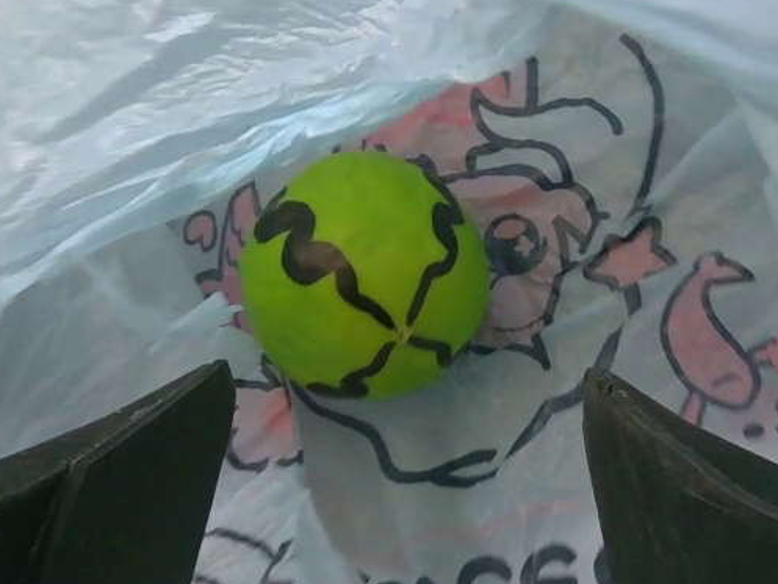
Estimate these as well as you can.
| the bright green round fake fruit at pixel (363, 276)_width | 75 millimeters |
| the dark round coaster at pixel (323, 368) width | No dark round coaster in view |
